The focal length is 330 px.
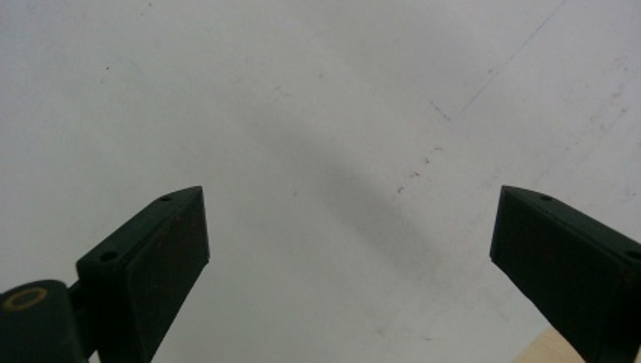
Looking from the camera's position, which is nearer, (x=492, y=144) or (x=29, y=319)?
(x=29, y=319)

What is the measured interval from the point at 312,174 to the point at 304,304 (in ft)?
0.246

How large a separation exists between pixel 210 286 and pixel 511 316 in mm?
173

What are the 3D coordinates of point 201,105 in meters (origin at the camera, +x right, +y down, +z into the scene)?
(-0.064, -0.041, 0.179)

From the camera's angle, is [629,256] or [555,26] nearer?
[629,256]

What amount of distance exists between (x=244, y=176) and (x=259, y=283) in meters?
0.062

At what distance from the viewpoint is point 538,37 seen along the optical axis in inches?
6.65

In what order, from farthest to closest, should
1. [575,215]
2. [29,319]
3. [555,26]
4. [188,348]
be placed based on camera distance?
[188,348]
[555,26]
[575,215]
[29,319]

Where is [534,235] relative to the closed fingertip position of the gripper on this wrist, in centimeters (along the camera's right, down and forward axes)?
(4.3, 0.7, -3.3)

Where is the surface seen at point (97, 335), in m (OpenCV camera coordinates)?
(-0.042, 0.029, 0.061)

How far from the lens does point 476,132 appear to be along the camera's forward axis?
6.90 inches

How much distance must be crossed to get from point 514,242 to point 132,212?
18.8 centimetres

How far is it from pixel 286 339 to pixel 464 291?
10.6 cm

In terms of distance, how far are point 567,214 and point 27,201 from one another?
0.253 metres

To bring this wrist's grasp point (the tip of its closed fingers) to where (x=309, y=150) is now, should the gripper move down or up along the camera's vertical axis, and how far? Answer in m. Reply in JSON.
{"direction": "up", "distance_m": 0.023}

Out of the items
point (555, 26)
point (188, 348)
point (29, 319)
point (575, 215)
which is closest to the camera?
point (29, 319)

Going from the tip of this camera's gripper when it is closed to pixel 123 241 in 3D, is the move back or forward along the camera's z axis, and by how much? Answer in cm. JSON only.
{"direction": "back", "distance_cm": 4.6}

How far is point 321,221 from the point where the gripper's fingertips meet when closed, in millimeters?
73

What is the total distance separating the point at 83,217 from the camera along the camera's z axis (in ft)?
0.617

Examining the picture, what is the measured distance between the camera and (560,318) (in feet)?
0.238

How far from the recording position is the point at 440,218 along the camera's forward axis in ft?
0.593

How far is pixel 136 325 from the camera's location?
0.062 metres

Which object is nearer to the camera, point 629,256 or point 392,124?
point 629,256

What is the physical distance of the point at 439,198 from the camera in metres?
0.180

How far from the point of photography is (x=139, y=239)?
0.066 m

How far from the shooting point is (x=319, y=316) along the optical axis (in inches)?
7.43

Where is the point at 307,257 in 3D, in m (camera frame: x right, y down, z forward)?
(-0.007, 0.043, 0.186)
